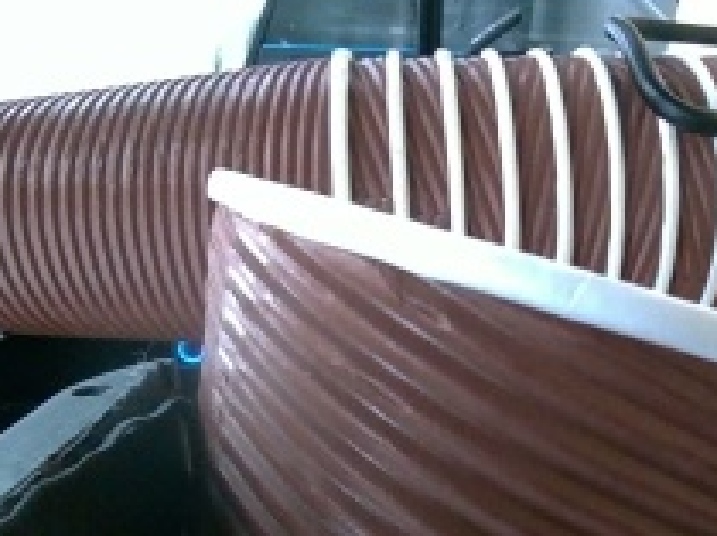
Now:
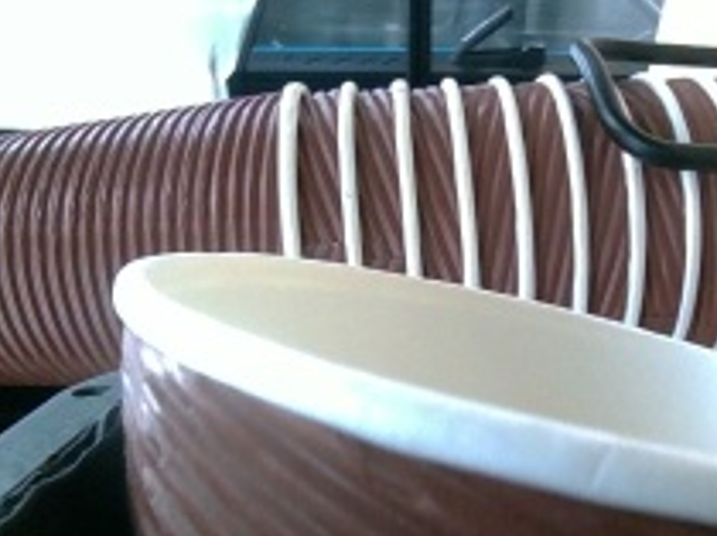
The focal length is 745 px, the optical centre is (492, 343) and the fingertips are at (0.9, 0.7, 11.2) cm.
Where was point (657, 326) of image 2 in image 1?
[685, 290]
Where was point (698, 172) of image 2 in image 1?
out of view
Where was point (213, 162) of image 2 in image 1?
[267, 118]
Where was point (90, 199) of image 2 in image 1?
[148, 152]
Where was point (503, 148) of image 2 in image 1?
[545, 113]
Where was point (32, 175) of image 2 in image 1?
[92, 129]
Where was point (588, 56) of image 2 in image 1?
[626, 31]
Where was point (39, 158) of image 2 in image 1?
[98, 113]
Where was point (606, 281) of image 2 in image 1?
[640, 245]
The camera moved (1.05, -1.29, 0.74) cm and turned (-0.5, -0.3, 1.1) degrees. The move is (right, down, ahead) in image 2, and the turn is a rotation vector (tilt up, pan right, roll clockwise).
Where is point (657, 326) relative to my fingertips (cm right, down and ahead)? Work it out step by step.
In image 1: (685, 290)
Lens distortion: small
With the camera's turn undone = (685, 290) rotated by (0.5, 0.3, -1.1) degrees = (688, 280)
Parallax in y = 280 - 326 = -46 px
Pixels from centre = 280 - 343 = -63 px
Depth = (focal length · move down - pixels from centre · move ahead) / parallax = (745 · (-1.29) - (-63) · 0.74) / (-46) = (-961.05 - (-46.62)) / (-46) = -914.43 / (-46) = 19.9 cm
Right of the camera = (x - centre x) · depth / focal length = (657 - 492) · 19.9 / 745 = 4.4 cm
Down from the camera = (y - centre y) · depth / focal length = (326 - 343) · 19.9 / 745 = -0.5 cm
Offset = (right, down, depth) - fingertips = (4.4, -0.5, 19.9) - (0.9, 0.7, 11.2) = (3.5, -1.2, 8.7) cm
Between the fingers? no
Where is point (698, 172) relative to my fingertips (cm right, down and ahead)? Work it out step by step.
In image 1: out of view, so can't triangulate
Estimated depth ≈ 17.7 cm
Right of the camera = (x - centre x) · depth / focal length = (698 - 492) · 17.7 / 745 = 4.9 cm
Down from the camera = (y - centre y) · depth / focal length = (172 - 343) · 17.7 / 745 = -4.1 cm
Offset = (right, down, depth) - fingertips = (4.9, -4.1, 17.7) - (0.9, 0.7, 11.2) = (4.0, -4.8, 6.5) cm
Between the fingers? no
